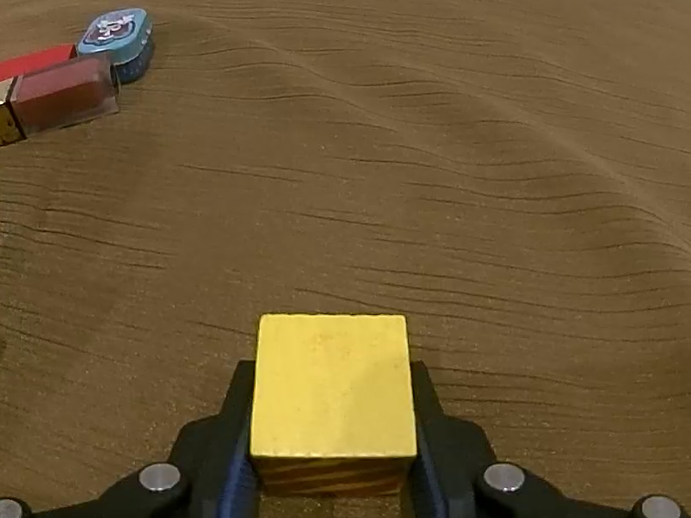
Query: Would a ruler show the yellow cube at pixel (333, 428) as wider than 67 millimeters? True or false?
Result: false
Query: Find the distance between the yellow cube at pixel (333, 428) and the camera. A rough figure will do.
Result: 88 millimeters
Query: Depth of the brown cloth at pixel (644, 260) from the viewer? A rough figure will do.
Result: 151 millimeters
